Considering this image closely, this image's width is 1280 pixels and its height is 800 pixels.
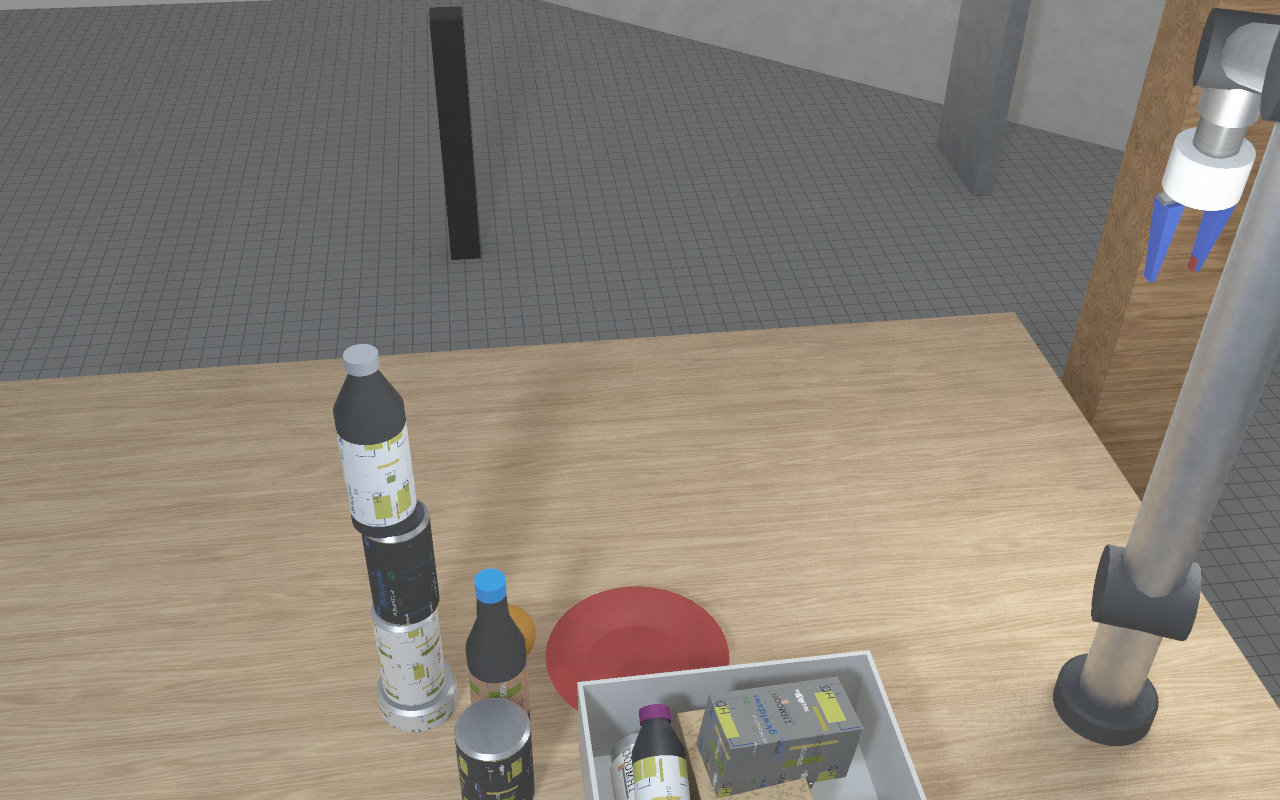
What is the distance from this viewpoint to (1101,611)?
124.5cm

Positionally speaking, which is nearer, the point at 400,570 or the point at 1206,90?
the point at 400,570

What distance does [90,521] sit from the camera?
159.0 centimetres

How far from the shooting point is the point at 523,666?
1263 mm

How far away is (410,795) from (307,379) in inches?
29.27

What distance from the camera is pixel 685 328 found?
3312 millimetres

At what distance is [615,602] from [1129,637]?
0.560 meters

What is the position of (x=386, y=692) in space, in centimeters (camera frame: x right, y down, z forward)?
(-26.8, 30.9, 132.7)

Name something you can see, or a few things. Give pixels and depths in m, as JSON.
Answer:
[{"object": "can", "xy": [410, 659], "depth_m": 1.276}]

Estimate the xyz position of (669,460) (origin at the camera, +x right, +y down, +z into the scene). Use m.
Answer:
(0.040, 0.082, 1.698)

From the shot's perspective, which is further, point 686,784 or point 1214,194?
point 1214,194

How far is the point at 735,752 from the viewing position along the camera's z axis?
1133 mm

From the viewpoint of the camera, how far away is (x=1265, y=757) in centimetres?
133.1

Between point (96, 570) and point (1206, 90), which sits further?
point (96, 570)

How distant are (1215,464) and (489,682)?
71.1 cm

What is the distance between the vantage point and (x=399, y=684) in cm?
130.0

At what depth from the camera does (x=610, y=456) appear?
67.05 inches

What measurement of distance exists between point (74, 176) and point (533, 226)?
1.477 metres
